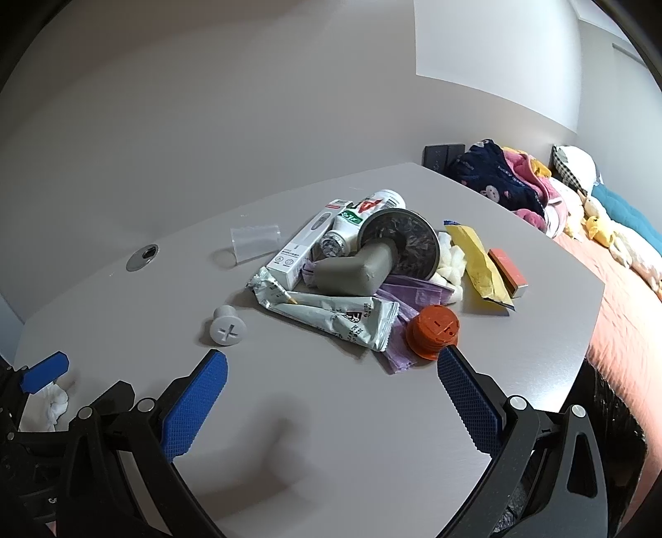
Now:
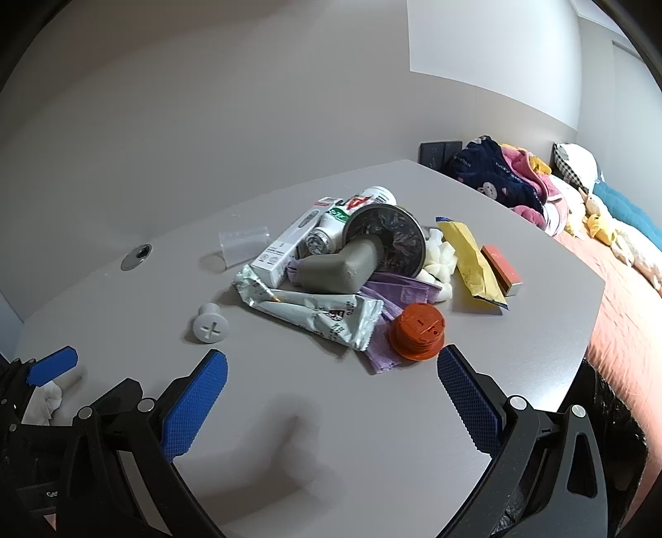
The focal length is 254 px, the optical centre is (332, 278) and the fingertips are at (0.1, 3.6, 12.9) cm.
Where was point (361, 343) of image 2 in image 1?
[380, 344]
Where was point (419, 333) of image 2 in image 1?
[436, 334]
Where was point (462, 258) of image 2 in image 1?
[470, 261]
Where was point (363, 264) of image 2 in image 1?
[380, 267]
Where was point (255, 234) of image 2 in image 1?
[266, 232]
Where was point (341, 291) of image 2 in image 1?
[358, 294]
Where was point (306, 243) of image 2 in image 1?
[320, 245]
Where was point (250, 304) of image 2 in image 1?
[267, 306]
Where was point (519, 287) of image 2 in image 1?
[525, 289]
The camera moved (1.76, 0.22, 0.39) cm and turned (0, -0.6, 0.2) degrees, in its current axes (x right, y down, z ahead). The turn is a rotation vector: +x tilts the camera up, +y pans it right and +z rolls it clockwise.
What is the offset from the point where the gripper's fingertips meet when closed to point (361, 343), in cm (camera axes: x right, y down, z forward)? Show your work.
In image 1: (380, 344)
Lens distortion: small
With the camera's turn undone = (380, 344) rotated by (0, 0.6, -0.2) degrees = (383, 344)
Shift in x = 383 - 361 = 22 px
Pixels from centre = 383 - 332 = 51 px
Depth = (focal length * move right - pixels from centre * move ahead) / shift = (254 * 1.76 - 51 * 0.39) / 22 = (447.04 - 19.89) / 22 = 427.15 / 22 = 19.4 cm
Right of the camera ~ 2.3 cm
Down from the camera ~ 5.1 cm
Offset = (right, down, depth) - fingertips = (2.3, 5.1, 19.4) - (0.1, 3.6, 12.9) = (2.2, 1.5, 6.5) cm
Is that point where the fingertips would close? no
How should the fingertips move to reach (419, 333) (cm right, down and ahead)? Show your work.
In image 1: (436, 334)
Lens distortion: too large to triangulate
Depth ~ 17.0 cm
Right of the camera ~ 6.2 cm
Down from the camera ~ 3.9 cm
Offset = (right, down, depth) - fingertips = (6.2, 3.9, 17.0) - (0.1, 3.6, 12.9) = (6.1, 0.3, 4.1) cm
Is that point where the fingertips would close? no
